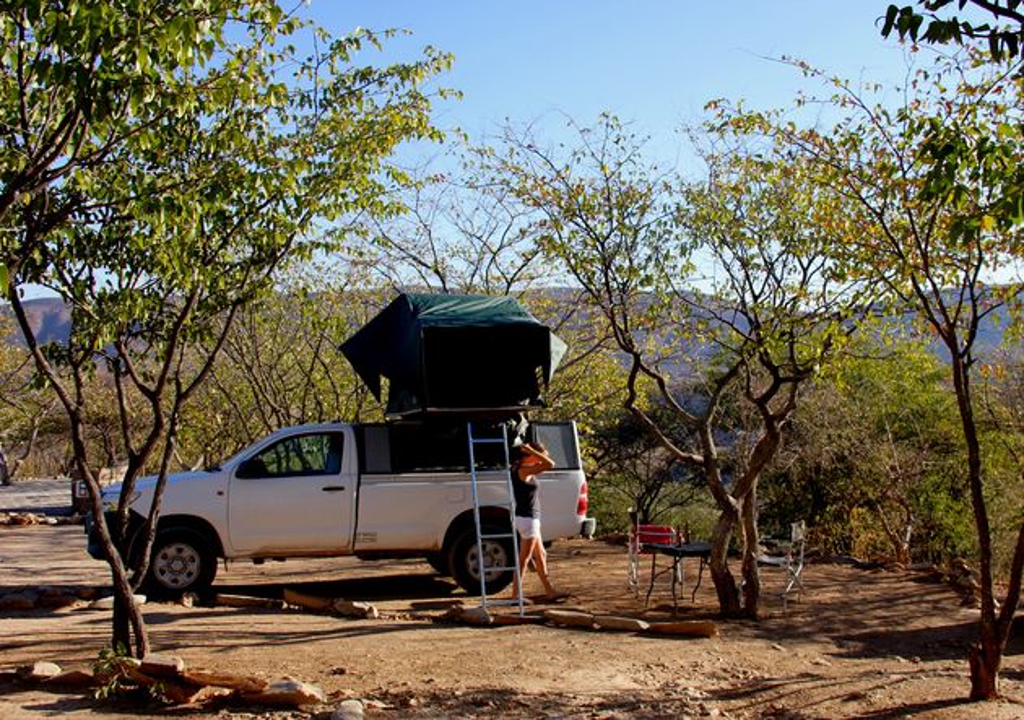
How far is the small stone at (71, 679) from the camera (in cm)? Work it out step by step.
Opposite edges: (47, 681), (93, 677)
Real span ≈ 30.0 cm
Span in pixels = √((93 - 47)² + (681 - 677)²) = 46 px
Focal length ≈ 1140 px
Depth = focal length · real span / span in pixels = 1140 · 30.0 / 46 = 743.5 cm
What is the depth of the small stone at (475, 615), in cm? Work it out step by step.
Opposite edges: (459, 617), (491, 617)
Real span ≈ 28.6 cm
Span in pixels = 491 - 459 = 32 px
Depth = focal length · real span / span in pixels = 1140 · 28.6 / 32 = 1018.9 cm
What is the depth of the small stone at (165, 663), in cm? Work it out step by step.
Opposite edges: (139, 663), (186, 667)
Real span ≈ 28.5 cm
Span in pixels = √((186 - 139)² + (667 - 663)²) = 47 px
Depth = focal length · real span / span in pixels = 1140 · 28.5 / 47 = 691.3 cm
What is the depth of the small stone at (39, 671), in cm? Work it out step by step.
Opposite edges: (19, 675), (61, 667)
Real span ≈ 28.2 cm
Span in pixels = √((61 - 19)² + (675 - 667)²) = 43 px
Depth = focal length · real span / span in pixels = 1140 · 28.2 / 43 = 747.6 cm
